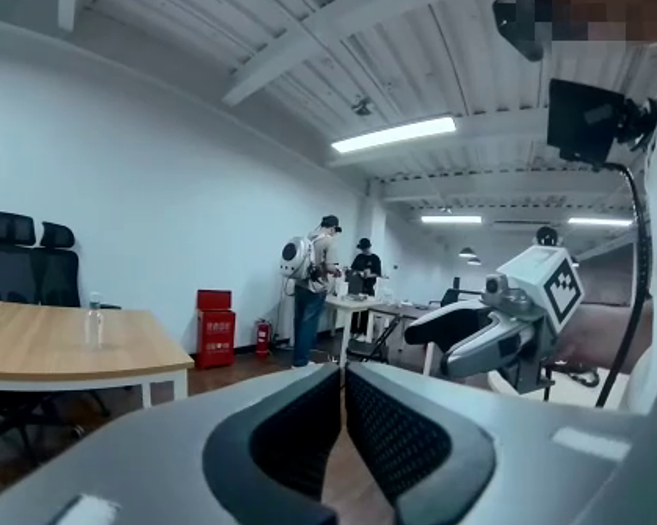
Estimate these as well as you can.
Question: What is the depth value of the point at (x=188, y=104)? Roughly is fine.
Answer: 155 cm

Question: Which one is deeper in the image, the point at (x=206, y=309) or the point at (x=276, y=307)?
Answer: the point at (x=276, y=307)

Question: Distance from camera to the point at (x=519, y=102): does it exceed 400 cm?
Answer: no

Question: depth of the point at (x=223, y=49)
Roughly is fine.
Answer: 137 cm

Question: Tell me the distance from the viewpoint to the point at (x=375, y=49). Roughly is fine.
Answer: 133 cm

